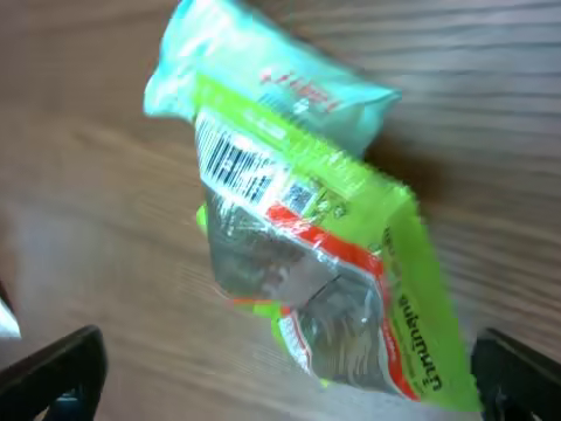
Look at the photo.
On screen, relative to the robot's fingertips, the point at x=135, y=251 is higher.
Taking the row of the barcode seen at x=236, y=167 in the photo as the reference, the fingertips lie below it.
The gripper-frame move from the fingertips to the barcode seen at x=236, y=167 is 0.8 in left, 0.8 in up and 3.1 in forward.
